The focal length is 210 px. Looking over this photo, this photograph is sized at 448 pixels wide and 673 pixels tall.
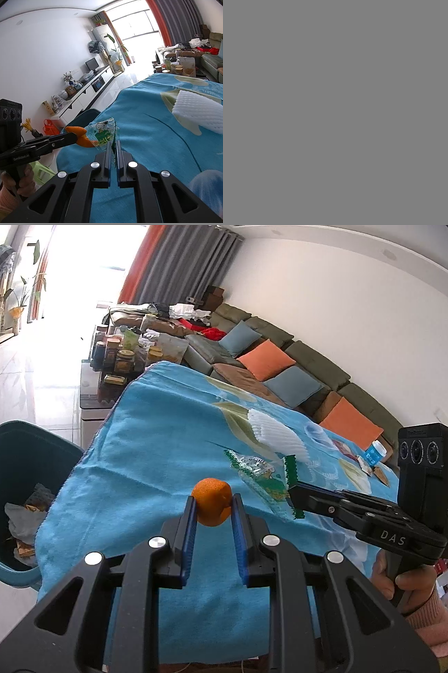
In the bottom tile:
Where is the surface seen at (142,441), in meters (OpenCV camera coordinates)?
(-0.083, -0.007, 0.205)

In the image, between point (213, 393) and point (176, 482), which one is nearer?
point (176, 482)

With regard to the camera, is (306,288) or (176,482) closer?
(176,482)

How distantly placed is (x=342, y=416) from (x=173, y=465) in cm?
146.2

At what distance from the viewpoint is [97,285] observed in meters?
2.173

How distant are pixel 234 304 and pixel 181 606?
328.7cm

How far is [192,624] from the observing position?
105 mm

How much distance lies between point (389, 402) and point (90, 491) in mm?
1879

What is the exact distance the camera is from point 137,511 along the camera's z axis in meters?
0.149

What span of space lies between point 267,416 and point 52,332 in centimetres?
299.6

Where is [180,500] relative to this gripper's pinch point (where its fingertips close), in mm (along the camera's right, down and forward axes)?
(-30, 11, 44)

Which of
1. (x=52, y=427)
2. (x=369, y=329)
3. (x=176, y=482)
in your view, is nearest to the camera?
(x=176, y=482)

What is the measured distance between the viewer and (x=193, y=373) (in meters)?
0.392

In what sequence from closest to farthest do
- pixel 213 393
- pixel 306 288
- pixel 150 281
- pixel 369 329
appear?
1. pixel 213 393
2. pixel 369 329
3. pixel 306 288
4. pixel 150 281

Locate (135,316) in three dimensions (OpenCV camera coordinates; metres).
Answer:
(-0.848, -1.309, 1.662)

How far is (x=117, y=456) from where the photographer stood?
0.179m

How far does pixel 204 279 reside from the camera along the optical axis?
2.605 meters

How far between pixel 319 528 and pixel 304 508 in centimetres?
9.1

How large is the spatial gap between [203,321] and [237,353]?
2.918ft

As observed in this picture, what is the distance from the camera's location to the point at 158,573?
0.063 meters

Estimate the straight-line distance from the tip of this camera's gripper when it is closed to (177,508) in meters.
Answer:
0.050

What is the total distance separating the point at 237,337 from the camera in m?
1.982

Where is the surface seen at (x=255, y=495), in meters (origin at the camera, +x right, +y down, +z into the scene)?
(0.035, 0.050, 0.224)

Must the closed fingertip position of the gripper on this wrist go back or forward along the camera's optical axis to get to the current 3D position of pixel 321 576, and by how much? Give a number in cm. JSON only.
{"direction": "back", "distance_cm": 6.9}

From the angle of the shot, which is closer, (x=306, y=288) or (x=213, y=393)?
(x=213, y=393)

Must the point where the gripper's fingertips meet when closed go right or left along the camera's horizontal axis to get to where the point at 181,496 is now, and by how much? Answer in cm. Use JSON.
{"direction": "left", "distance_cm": 3.0}

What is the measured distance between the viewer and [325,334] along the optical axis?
165.7cm
